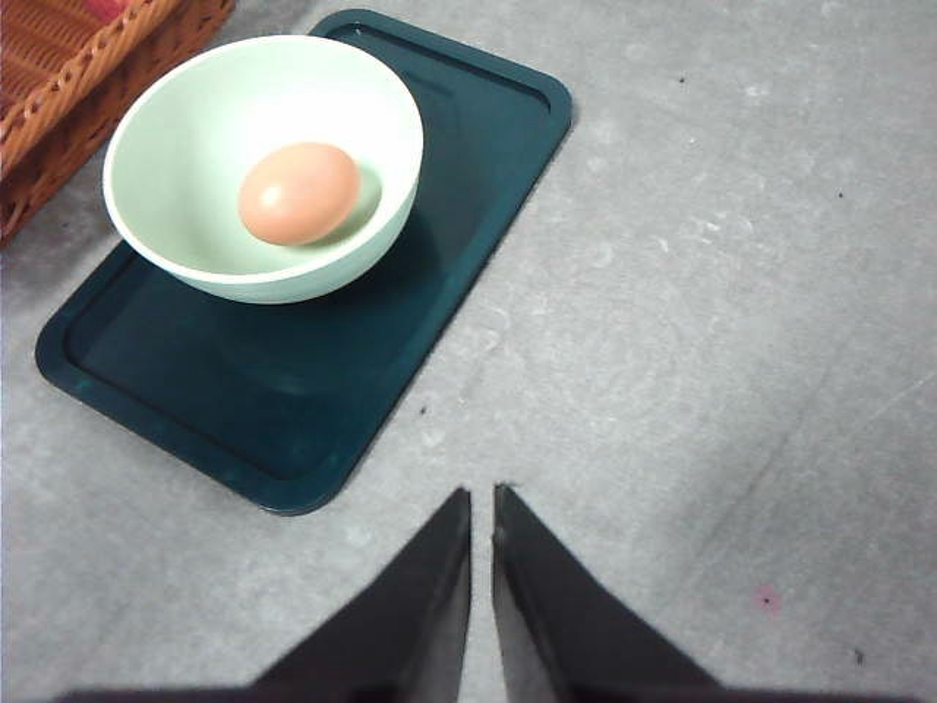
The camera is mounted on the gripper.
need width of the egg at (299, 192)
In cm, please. approximately 5.3 centimetres
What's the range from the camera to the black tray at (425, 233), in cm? approximately 33.1 centimetres
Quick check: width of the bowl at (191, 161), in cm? approximately 12.8 centimetres
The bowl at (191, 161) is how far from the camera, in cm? approximately 31.2 centimetres
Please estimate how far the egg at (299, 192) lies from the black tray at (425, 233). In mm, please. approximately 67 millimetres
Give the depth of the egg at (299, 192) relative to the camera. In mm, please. approximately 290 millimetres
